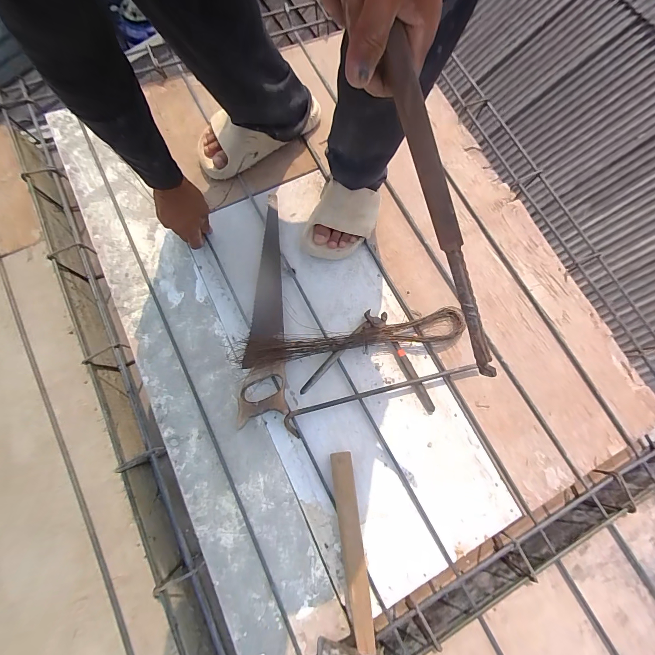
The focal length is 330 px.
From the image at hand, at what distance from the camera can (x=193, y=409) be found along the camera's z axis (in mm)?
611

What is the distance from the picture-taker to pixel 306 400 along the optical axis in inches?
24.02

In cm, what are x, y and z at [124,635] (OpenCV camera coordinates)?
(-32.0, 48.7, 52.4)

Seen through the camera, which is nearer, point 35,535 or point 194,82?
point 35,535

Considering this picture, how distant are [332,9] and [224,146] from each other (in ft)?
1.534

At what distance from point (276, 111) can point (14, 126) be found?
0.568 metres

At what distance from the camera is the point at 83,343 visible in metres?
0.614

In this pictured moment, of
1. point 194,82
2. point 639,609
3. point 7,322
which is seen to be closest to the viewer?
point 639,609

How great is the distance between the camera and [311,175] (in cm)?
72.6

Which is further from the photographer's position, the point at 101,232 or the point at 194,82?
the point at 194,82

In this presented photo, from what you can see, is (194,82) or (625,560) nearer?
(625,560)

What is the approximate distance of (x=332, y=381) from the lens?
24.42 inches

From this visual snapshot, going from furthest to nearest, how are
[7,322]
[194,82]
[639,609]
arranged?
[194,82]
[7,322]
[639,609]

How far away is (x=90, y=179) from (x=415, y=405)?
803 millimetres

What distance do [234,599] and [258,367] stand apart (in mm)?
379

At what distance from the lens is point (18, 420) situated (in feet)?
2.010

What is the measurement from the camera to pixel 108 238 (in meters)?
0.669

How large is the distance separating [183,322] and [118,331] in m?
0.207

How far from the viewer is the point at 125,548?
0.558 metres

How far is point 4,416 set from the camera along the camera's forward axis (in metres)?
0.611

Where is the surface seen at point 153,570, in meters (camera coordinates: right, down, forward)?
(-0.282, 0.396, 0.537)

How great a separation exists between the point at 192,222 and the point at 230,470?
0.452m

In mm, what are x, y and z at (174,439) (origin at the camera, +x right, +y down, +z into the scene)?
(-274, 202, 594)
